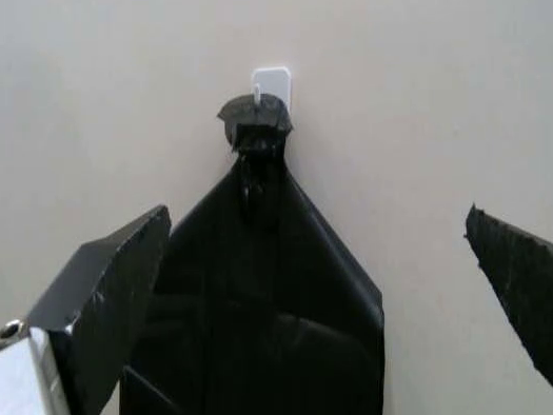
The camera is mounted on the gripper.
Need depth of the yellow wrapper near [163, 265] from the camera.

No yellow wrapper in view.

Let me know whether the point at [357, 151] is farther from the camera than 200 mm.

Yes.

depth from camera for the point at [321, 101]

Around 383 mm.

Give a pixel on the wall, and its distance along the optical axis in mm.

[378, 186], 354 mm

